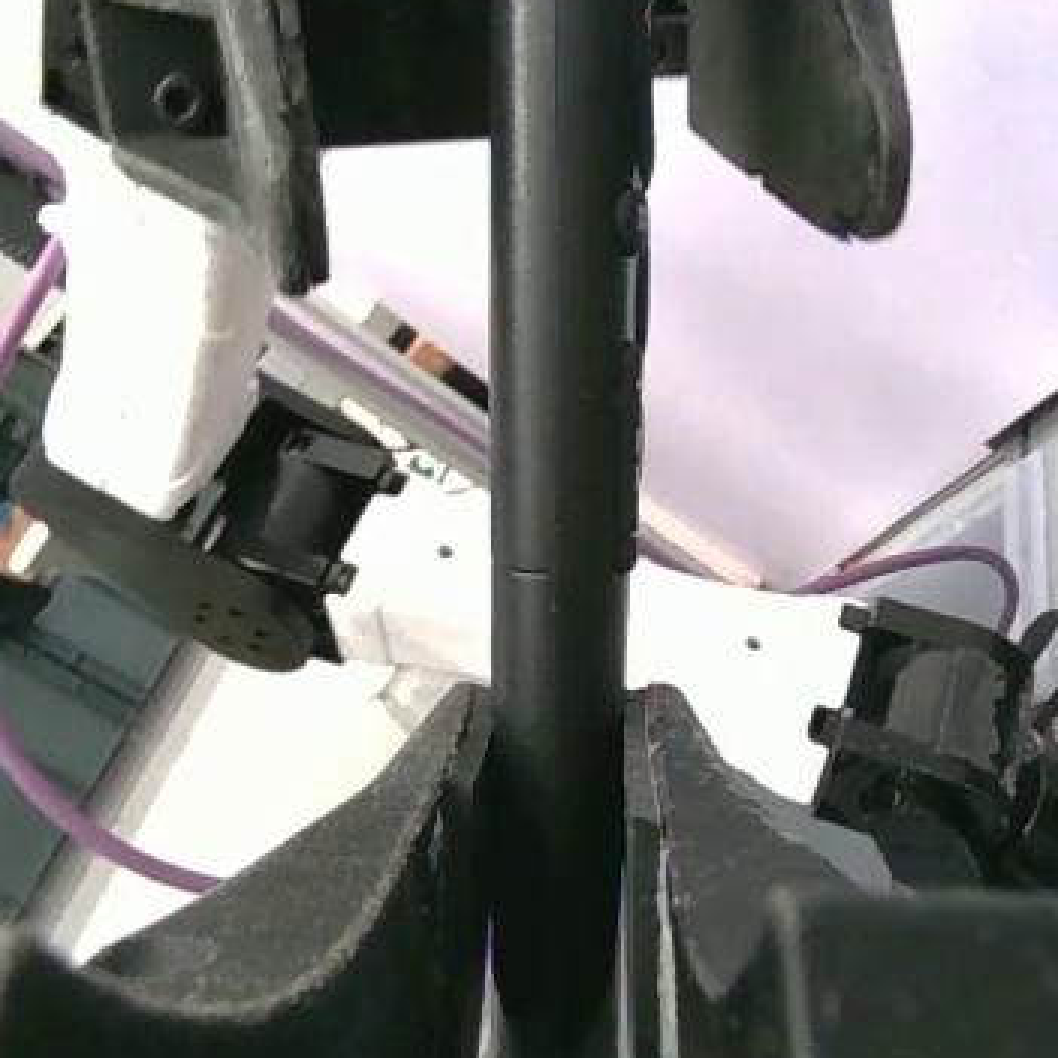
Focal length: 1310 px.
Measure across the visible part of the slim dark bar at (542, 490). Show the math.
Physical size ~ 1.3 cm
Edge pixels: (492, 489), (633, 492)
Size in the image = sqrt((633 - 492)**2 + (492 - 489)**2) = 141 px
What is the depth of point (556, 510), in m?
0.118
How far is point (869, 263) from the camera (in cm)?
71.5
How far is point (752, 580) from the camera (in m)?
0.899
